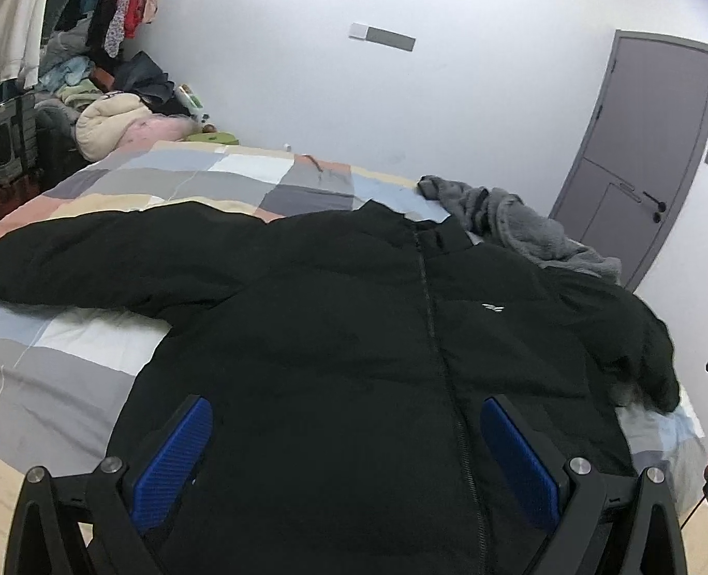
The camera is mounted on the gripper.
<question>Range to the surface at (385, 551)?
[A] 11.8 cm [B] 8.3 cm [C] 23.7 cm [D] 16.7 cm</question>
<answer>[D] 16.7 cm</answer>
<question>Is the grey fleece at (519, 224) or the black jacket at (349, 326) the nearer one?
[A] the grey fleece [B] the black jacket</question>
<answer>[B] the black jacket</answer>
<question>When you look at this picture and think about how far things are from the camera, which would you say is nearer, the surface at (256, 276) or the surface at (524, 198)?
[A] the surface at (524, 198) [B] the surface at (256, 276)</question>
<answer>[B] the surface at (256, 276)</answer>
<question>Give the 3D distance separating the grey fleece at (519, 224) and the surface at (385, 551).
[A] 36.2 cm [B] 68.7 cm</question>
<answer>[B] 68.7 cm</answer>
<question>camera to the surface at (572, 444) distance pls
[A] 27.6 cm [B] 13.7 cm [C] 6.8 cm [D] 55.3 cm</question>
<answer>[A] 27.6 cm</answer>
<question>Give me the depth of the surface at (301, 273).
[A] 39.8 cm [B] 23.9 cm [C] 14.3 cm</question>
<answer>[A] 39.8 cm</answer>
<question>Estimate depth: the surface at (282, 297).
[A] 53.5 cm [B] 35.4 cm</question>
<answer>[B] 35.4 cm</answer>
